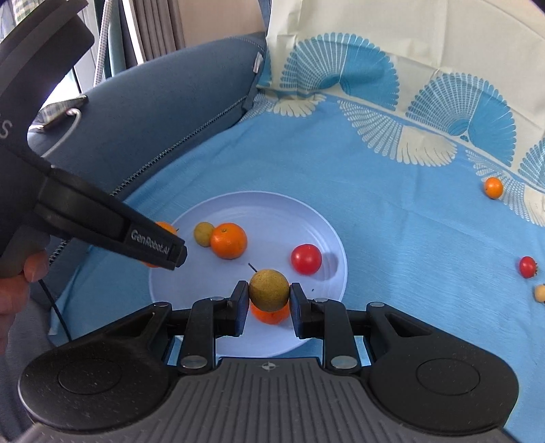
Seen from the camera, the dark blue zipped cushion @ 153,112 lies at a depth of 323 mm.
In the real scene, the pale blue plate @ 273,211 and the brown-green longan @ 268,289 are separated by 178 mm, point to point.
Between the red tomato @ 306,259 and the spot at pixel 150,48, the nearer to the camera turns out to be the red tomato @ 306,259.
The z-distance from the camera to the brown-green longan @ 268,289 is 130 mm.
